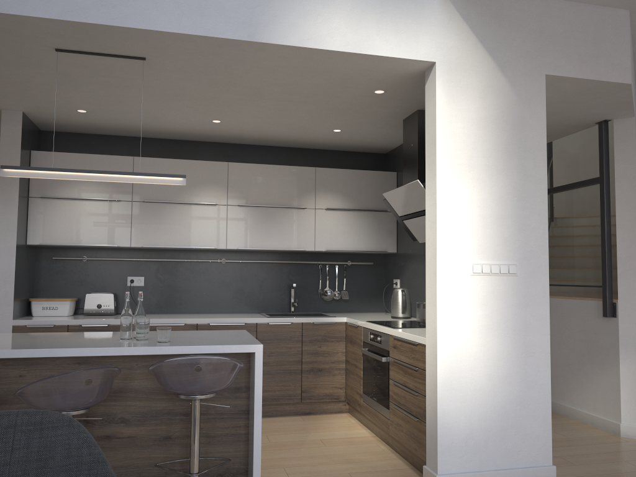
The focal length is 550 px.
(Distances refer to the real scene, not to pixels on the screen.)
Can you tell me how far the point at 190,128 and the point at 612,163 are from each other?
6.84 metres

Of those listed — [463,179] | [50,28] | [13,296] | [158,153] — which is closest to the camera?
[50,28]

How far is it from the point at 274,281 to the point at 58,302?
1914 mm

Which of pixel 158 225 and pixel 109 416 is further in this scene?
pixel 158 225

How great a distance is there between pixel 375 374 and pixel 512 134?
1990 millimetres

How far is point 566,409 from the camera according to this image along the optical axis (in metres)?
4.86

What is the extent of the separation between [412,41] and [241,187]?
7.54ft

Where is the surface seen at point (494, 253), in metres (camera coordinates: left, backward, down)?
(-1.06, -3.30, 0.09)

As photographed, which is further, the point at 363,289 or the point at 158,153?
the point at 363,289

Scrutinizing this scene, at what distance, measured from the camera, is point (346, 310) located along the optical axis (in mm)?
5547

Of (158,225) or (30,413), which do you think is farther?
(158,225)

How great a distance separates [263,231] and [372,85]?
1892 mm

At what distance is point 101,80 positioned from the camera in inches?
144

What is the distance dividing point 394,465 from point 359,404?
0.95 meters

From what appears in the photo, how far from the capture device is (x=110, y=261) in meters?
5.04

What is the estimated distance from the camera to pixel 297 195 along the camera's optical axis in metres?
5.17

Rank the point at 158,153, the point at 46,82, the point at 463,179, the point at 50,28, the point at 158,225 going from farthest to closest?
the point at 158,153 → the point at 158,225 → the point at 46,82 → the point at 463,179 → the point at 50,28

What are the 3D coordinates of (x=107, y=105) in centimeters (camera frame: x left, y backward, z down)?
(161, -420, -102)

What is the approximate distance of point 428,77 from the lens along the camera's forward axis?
11.1ft

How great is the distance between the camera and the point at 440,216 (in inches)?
127

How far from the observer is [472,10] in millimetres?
3371

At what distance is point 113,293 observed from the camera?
4915 millimetres

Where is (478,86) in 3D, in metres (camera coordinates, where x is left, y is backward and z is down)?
(-0.98, -3.35, -0.92)
